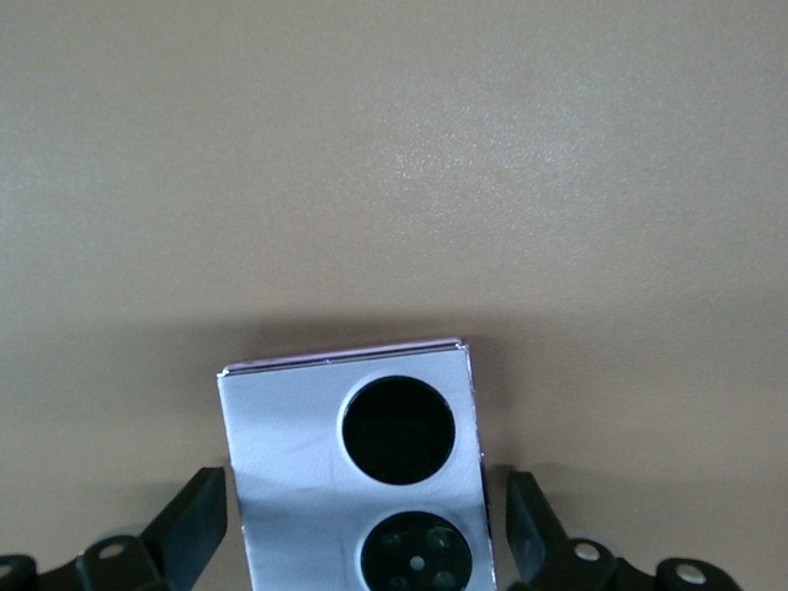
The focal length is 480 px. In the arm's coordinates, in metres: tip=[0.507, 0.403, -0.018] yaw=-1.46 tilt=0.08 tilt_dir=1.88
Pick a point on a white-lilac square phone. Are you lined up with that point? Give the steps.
White-lilac square phone: pixel (351, 457)
Spot straight below the gripper: (367, 481)
Offset right in the image ≈ 0.001 m
Offset up in the image ≈ 0.023 m
Image right, in the arm's axes = (cos(yaw), sin(yaw)) = (cos(-1.46), sin(-1.46)) = (0.111, -0.994)
Image up, in the arm's axes = (-sin(yaw), cos(yaw)) = (0.994, 0.111)
Move = offset right × image right + offset up × image up = 0.001 × (0.111, -0.994) + 0.023 × (0.994, 0.111) = (0.023, 0.002) m
Goal = tip + move = (0.507, 0.403) + (0.023, 0.002) = (0.530, 0.405) m
Distance to move = √(0.023² + 0.002²) = 0.023 m
Lined up (within 0.02 m)? 0.023 ≥ 0.02, so no
